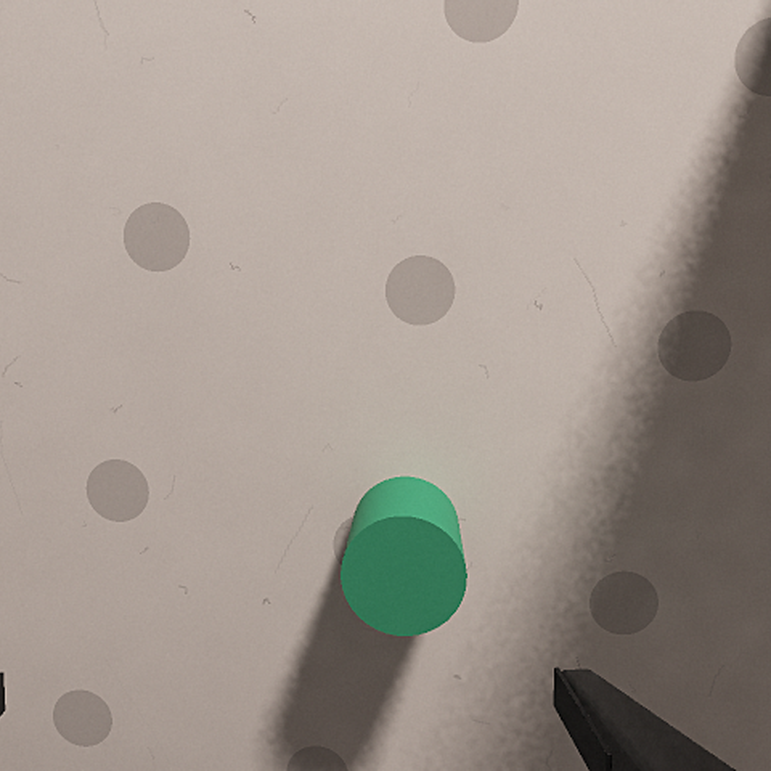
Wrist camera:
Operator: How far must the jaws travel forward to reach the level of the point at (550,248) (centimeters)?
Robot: 2.3 centimeters
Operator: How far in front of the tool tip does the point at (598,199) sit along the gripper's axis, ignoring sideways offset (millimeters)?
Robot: 21 millimeters
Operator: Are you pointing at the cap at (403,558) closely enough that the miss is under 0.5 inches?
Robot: No
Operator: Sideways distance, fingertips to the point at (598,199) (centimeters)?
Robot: Right: 6.2 centimeters
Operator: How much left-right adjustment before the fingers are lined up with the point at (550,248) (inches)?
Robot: Right: 2.1 inches
